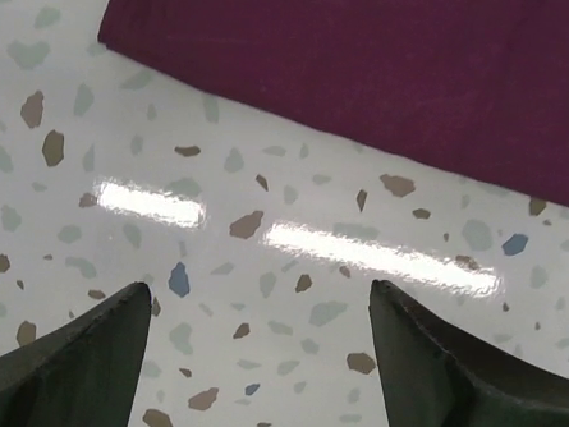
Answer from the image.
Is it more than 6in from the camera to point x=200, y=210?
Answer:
yes
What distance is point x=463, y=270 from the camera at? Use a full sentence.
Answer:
Looking through the camera, point x=463, y=270 is about 29.4cm away.
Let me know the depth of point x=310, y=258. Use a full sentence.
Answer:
From where the picture was taken, point x=310, y=258 is about 29.3cm away.
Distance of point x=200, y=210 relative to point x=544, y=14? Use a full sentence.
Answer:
Measured in 3D, the distance from point x=544, y=14 to point x=200, y=210 is 21.4cm.
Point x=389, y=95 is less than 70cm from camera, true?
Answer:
yes
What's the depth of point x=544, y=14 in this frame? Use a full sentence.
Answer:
The z-distance from the camera to point x=544, y=14 is 25.8cm.
